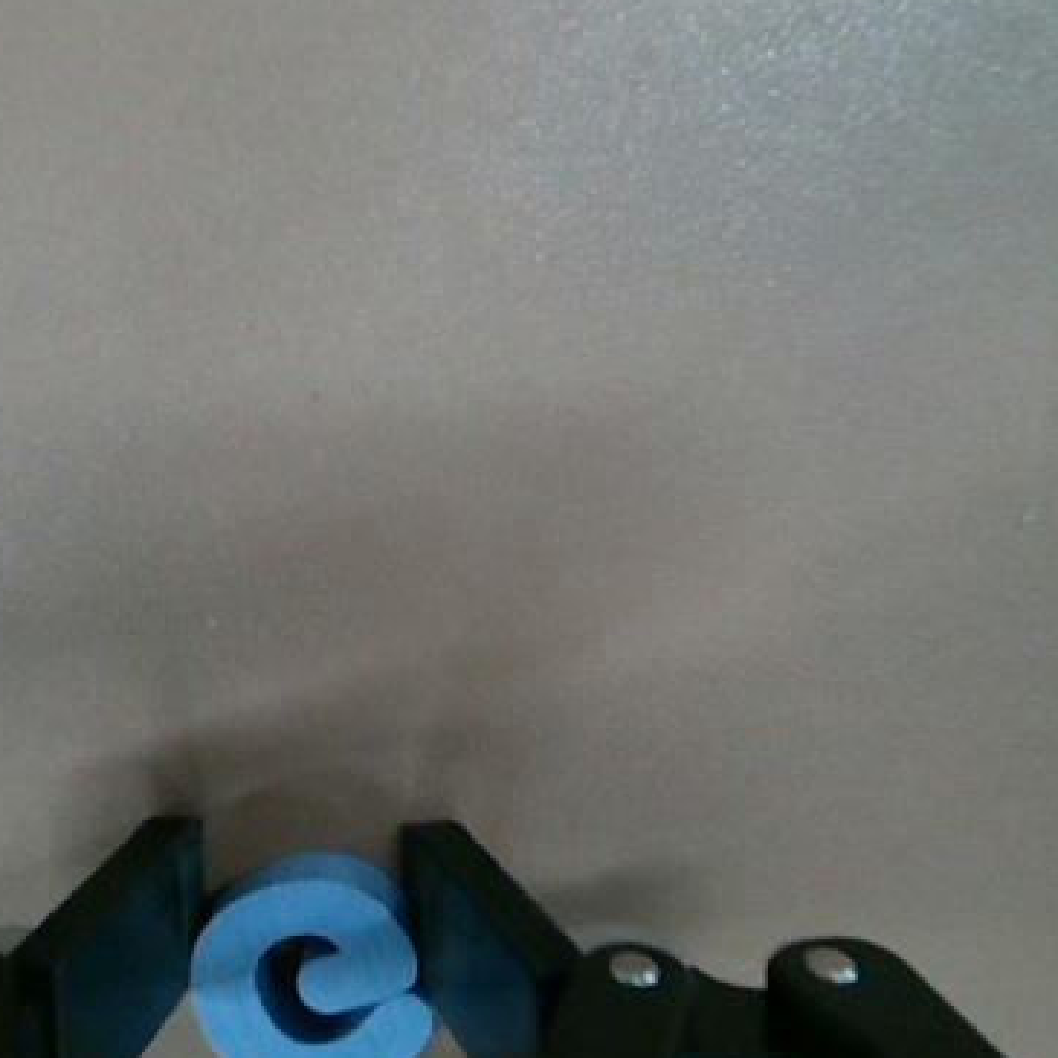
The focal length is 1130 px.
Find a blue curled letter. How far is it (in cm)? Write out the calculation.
Location: (305, 963)
Edges: (194, 1006), (414, 954)
Span in pixels = sqrt((414 - 194)^2 + (1006 - 954)^2) = 226 px
Physical span: about 2.9 cm
Depth = focal length * physical span / span in pixels = 1130 * 2.9 / 226 = 14.5 cm
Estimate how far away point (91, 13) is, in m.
0.14
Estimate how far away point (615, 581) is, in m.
0.15
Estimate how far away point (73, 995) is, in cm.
11.1
